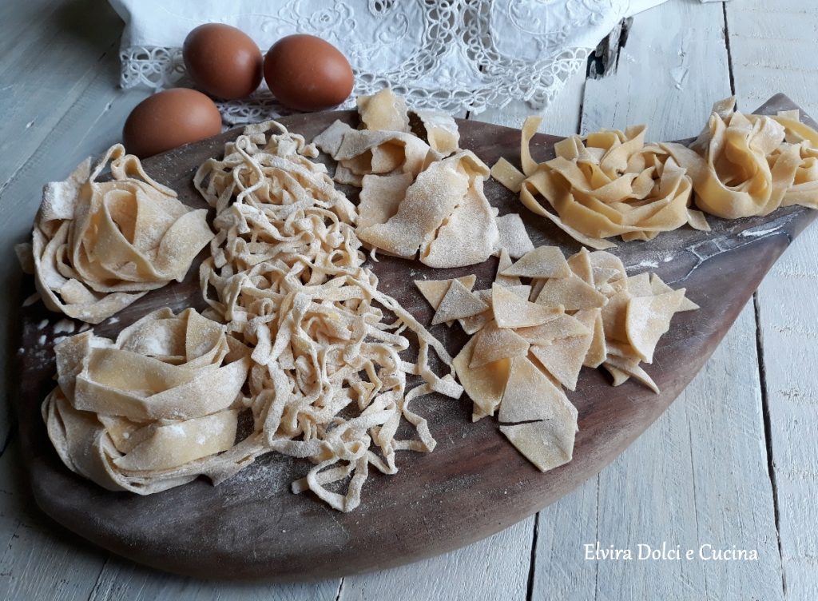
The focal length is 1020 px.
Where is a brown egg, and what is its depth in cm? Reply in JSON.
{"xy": [170, 121], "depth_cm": 57.6}
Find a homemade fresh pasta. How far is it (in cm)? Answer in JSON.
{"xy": [111, 237], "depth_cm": 49.1}
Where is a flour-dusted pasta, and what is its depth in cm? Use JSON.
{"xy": [312, 316], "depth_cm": 48.4}
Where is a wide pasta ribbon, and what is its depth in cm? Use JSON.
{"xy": [150, 403], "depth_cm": 44.3}
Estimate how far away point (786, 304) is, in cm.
55.7
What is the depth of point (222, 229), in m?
0.525
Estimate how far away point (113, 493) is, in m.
0.447
